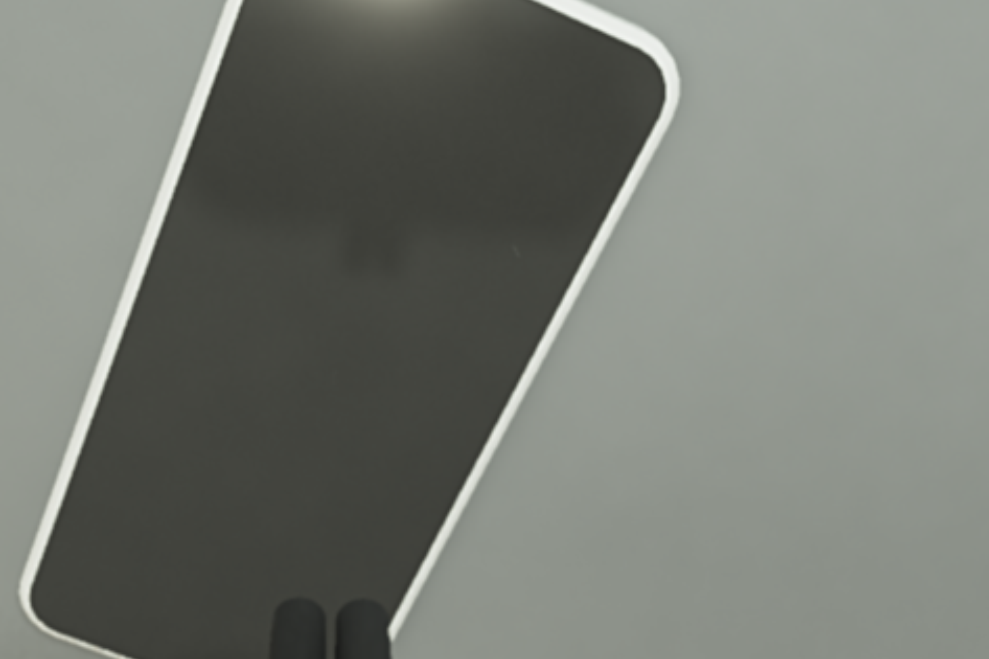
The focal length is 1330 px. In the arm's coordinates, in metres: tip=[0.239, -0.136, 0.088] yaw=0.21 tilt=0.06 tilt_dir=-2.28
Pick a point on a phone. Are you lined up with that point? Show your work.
Phone: at (337, 308)
Where the gripper would land: (357, 386)
Offset right in the picture ≈ -0.004 m
Offset up in the picture ≈ 0.014 m
Picture right, in the arm's axes = (cos(yaw), sin(yaw)) = (cos(0.21), sin(0.21)) = (0.978, 0.208)
Picture up, in the arm's axes = (-sin(yaw), cos(yaw)) = (-0.208, 0.978)
Move = offset right × picture right + offset up × picture up = -0.004 × (0.978, 0.208) + 0.014 × (-0.208, 0.978) = (-0.007, 0.013) m
Goal = tip + move = (0.239, -0.136) + (-0.007, 0.013) = (0.232, -0.123) m
Distance to move = √((-0.007)² + 0.013²) = 0.015 m
Lined up (within 0.02 m)? 0.015 < 0.02, so yes
